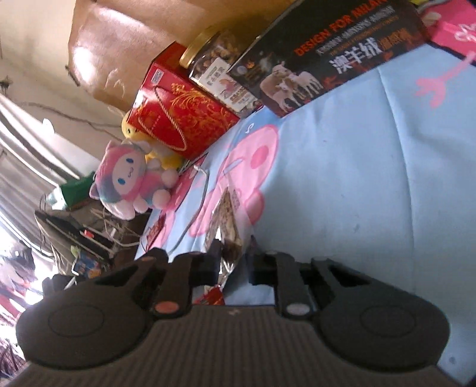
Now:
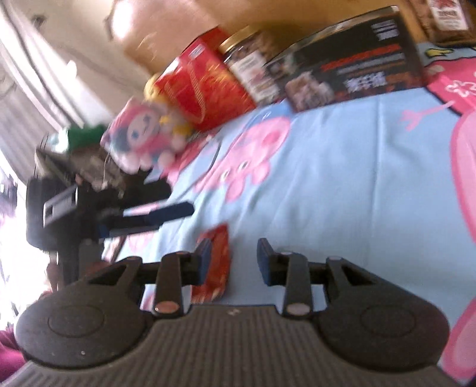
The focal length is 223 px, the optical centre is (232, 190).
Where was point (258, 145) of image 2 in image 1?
[247, 167]
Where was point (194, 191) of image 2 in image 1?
[190, 234]
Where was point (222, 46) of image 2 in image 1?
[182, 62]
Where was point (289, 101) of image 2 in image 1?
[270, 104]
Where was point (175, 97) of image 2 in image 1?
[152, 130]
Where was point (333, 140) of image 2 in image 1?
[336, 143]
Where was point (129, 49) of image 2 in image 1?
[97, 92]
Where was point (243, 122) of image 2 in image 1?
[228, 141]
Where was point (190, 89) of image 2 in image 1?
[165, 118]
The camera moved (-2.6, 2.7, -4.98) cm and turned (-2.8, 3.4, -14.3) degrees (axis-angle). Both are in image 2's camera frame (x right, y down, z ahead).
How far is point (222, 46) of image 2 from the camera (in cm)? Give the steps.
Match in image 1: (182, 62)
Lens distortion: too large to triangulate
Depth by eye ≈ 34.9 cm
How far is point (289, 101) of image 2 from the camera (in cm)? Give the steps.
Match in image 1: (270, 104)
Lens distortion: too large to triangulate
Depth by eye ≈ 28.4 cm
